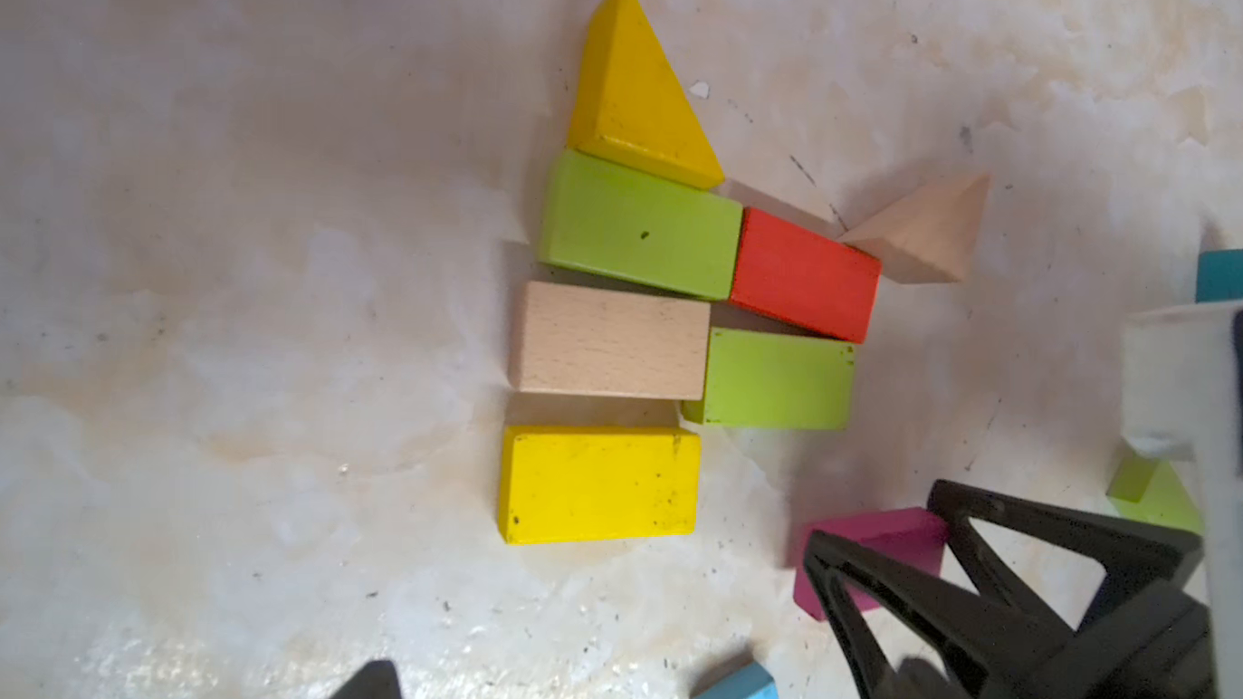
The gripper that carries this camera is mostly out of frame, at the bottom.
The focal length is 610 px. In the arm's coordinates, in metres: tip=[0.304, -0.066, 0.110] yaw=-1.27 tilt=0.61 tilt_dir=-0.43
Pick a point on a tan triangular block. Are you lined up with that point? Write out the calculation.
Tan triangular block: pixel (926, 231)
Spot straight below the gripper: (512, 535)
Gap right in the picture ≈ 0.136 m
Gap up in the picture ≈ 0.085 m
Picture right, in the arm's axes = (cos(yaw), sin(yaw)) = (cos(-1.27), sin(-1.27)) = (0.296, -0.955)
Picture up, in the arm's axes = (-sin(yaw), cos(yaw)) = (0.955, 0.296)
Move = gap right × picture right + gap up × picture up = 0.136 × (0.296, -0.955) + 0.085 × (0.955, 0.296) = (0.121, -0.105) m
Target = tip + move = (0.304, -0.066) + (0.121, -0.105) = (0.425, -0.171) m
Distance to move = √(0.121² + (-0.105)²) = 0.160 m
Lined up (within 0.02 m)? 0.160 ≥ 0.02, so no
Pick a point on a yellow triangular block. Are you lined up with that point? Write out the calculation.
Yellow triangular block: pixel (637, 87)
Spot straight below the gripper: (512, 535)
Gap right in the picture ≈ 0.029 m
Gap up in the picture ≈ 0.114 m
Picture right, in the arm's axes = (cos(yaw), sin(yaw)) = (cos(-1.27), sin(-1.27)) = (0.296, -0.955)
Picture up, in the arm's axes = (-sin(yaw), cos(yaw)) = (0.955, 0.296)
Move = gap right × picture right + gap up × picture up = 0.029 × (0.296, -0.955) + 0.114 × (0.955, 0.296) = (0.117, 0.006) m
Target = tip + move = (0.304, -0.066) + (0.117, 0.006) = (0.421, -0.060) m
Distance to move = √(0.117² + 0.006²) = 0.117 m
Lined up (within 0.02 m)? 0.117 ≥ 0.02, so no
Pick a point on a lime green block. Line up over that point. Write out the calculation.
Lime green block: pixel (637, 225)
Spot straight below the gripper: (512, 535)
Gap right in the picture ≈ 0.036 m
Gap up in the picture ≈ 0.083 m
Picture right, in the arm's axes = (cos(yaw), sin(yaw)) = (cos(-1.27), sin(-1.27)) = (0.296, -0.955)
Picture up, in the arm's axes = (-sin(yaw), cos(yaw)) = (0.955, 0.296)
Move = gap right × picture right + gap up × picture up = 0.036 × (0.296, -0.955) + 0.083 × (0.955, 0.296) = (0.090, -0.010) m
Target = tip + move = (0.304, -0.066) + (0.090, -0.010) = (0.394, -0.076) m
Distance to move = √(0.090² + (-0.010)²) = 0.091 m
Lined up to begin with (within 0.02 m)? 0.091 ≥ 0.02, so no
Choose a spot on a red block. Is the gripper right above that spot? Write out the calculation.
Red block: pixel (805, 273)
Spot straight below the gripper: (512, 535)
Gap right in the picture ≈ 0.099 m
Gap up in the picture ≈ 0.072 m
Picture right, in the arm's axes = (cos(yaw), sin(yaw)) = (cos(-1.27), sin(-1.27)) = (0.296, -0.955)
Picture up, in the arm's axes = (-sin(yaw), cos(yaw)) = (0.955, 0.296)
Move = gap right × picture right + gap up × picture up = 0.099 × (0.296, -0.955) + 0.072 × (0.955, 0.296) = (0.098, -0.073) m
Target = tip + move = (0.304, -0.066) + (0.098, -0.073) = (0.402, -0.139) m
Distance to move = √(0.098² + (-0.073)²) = 0.122 m
Lined up (within 0.02 m)? 0.122 ≥ 0.02, so no
